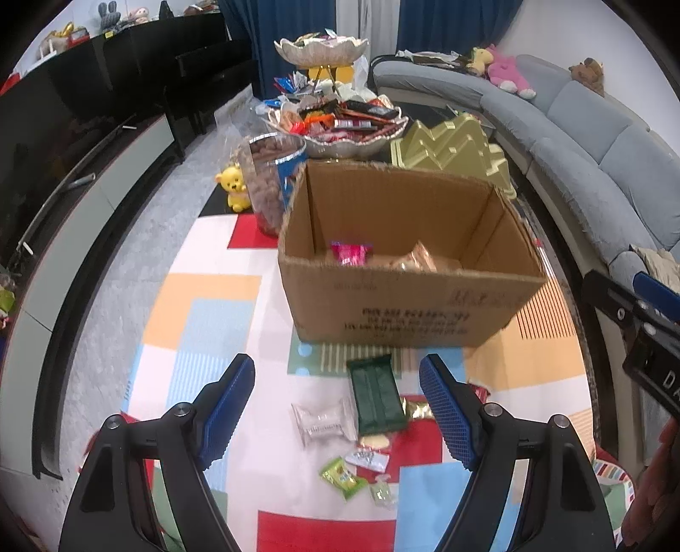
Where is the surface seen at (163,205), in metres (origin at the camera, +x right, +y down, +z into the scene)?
(-0.936, -0.453, 1.134)

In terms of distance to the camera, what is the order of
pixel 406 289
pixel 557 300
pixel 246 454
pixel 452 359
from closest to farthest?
pixel 406 289
pixel 246 454
pixel 452 359
pixel 557 300

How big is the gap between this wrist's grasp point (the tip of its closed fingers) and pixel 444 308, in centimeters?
13.0

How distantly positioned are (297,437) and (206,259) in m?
0.305

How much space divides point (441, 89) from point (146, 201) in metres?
2.001

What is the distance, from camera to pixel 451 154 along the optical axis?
31.3 centimetres

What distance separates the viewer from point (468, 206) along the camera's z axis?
0.946 ft

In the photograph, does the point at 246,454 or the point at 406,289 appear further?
the point at 246,454

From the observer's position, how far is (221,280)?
36.5cm

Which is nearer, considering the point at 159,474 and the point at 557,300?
the point at 159,474

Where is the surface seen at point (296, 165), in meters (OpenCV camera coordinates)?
(-0.052, -0.160, 0.309)

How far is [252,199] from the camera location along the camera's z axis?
35.4 centimetres

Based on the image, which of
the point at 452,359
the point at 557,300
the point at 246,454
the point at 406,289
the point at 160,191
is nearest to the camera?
the point at 406,289

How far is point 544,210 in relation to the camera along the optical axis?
1.056 meters

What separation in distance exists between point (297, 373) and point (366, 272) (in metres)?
0.171

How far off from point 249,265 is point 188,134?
1.863m

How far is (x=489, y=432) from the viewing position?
0.063 metres

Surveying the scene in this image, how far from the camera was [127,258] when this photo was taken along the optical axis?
37.15 inches

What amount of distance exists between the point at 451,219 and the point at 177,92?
6.007 feet

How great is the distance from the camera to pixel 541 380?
27.1 centimetres

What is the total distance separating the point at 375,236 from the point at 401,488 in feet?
1.043

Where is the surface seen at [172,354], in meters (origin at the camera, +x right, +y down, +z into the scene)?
(-0.228, 0.091, 0.302)

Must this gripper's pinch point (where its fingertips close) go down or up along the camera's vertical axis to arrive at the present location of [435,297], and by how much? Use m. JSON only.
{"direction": "up", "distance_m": 0.028}

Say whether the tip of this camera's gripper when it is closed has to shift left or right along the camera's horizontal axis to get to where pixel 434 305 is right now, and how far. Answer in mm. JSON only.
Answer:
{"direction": "right", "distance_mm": 84}

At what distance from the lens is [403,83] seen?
4.271 feet

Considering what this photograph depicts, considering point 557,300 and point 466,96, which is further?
point 466,96

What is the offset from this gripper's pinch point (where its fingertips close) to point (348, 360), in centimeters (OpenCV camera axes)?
(1.3, 4.7, 16.3)
